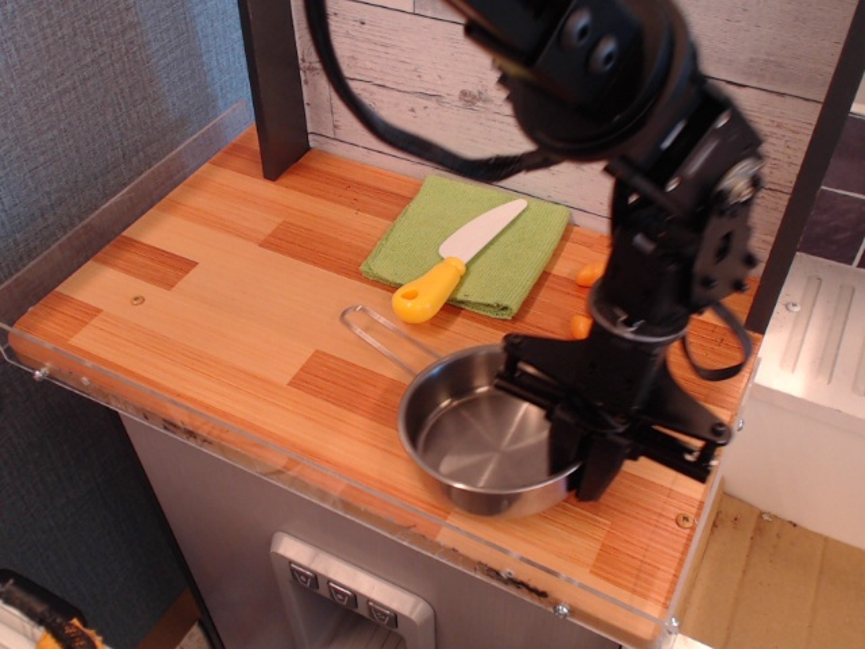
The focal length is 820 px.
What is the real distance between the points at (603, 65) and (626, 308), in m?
0.140
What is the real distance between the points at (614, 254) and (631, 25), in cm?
13.1
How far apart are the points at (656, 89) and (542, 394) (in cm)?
19.5
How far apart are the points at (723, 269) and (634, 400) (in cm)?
7.0
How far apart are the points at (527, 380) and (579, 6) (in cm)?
21.9
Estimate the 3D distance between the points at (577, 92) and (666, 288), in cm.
12.4
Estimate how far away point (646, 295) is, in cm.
30.5
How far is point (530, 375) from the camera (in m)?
0.378
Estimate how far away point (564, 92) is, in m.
0.192
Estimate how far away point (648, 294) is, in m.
0.305
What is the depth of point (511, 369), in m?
0.378
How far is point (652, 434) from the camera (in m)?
0.358
